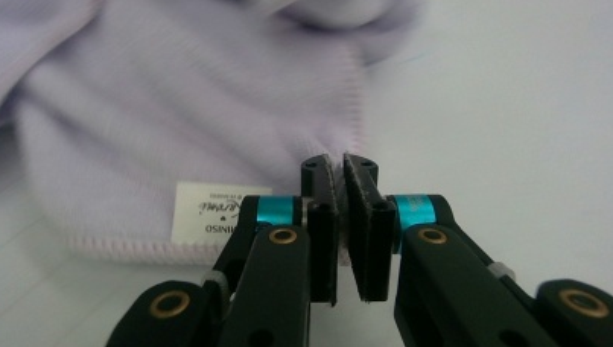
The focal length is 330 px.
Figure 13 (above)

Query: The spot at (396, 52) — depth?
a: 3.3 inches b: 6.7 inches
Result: b
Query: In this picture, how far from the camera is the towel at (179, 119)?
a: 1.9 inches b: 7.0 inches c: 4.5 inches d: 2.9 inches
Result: c
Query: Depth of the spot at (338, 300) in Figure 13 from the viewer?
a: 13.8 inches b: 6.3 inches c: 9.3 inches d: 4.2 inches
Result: d
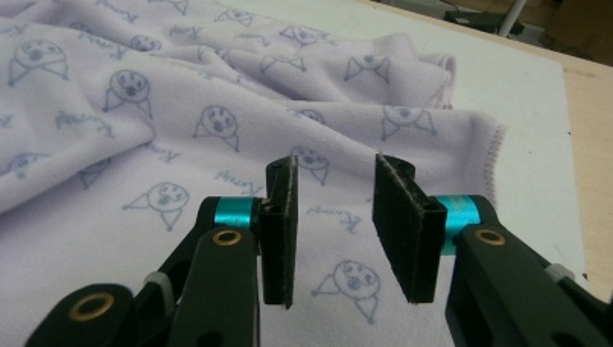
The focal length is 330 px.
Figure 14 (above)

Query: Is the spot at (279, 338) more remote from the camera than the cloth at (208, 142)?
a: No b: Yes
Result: a
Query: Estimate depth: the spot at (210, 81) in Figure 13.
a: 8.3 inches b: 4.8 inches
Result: b
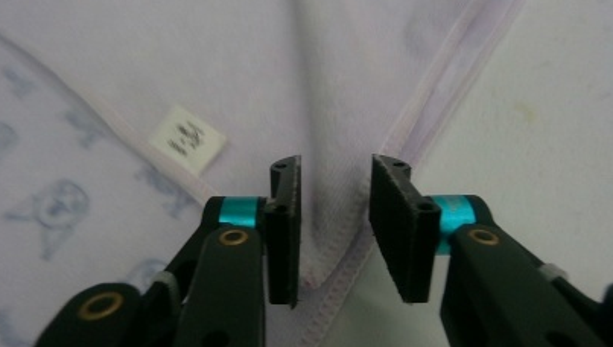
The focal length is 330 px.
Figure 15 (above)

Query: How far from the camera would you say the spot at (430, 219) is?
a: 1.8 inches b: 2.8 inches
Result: b
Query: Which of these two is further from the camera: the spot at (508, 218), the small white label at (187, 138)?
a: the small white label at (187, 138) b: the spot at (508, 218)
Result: a
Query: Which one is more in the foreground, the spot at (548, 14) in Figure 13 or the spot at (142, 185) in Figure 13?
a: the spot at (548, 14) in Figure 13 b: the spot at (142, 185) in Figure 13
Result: b
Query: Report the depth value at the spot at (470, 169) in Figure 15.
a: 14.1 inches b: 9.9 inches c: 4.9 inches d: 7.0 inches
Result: c
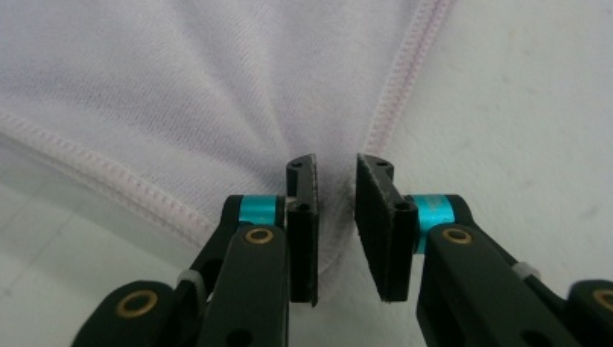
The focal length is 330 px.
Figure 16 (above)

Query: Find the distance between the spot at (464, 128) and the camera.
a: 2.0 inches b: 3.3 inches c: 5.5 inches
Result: c
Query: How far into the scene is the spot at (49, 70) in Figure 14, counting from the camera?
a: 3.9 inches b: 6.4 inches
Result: b
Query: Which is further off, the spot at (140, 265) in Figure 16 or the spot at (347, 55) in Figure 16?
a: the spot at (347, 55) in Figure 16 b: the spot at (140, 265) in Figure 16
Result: a
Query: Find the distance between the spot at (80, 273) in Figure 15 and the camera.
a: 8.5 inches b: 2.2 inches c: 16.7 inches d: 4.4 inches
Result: d
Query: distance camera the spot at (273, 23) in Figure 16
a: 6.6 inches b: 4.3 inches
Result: a
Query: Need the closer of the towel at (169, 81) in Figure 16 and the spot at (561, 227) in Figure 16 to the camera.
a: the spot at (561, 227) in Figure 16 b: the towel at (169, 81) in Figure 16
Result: a
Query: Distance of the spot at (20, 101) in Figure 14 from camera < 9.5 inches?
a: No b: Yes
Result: b
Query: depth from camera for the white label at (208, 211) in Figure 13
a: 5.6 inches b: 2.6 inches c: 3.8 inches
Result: c
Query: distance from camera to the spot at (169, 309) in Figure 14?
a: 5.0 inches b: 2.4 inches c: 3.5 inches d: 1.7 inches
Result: b
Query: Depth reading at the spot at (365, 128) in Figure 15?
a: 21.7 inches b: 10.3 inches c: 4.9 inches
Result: c
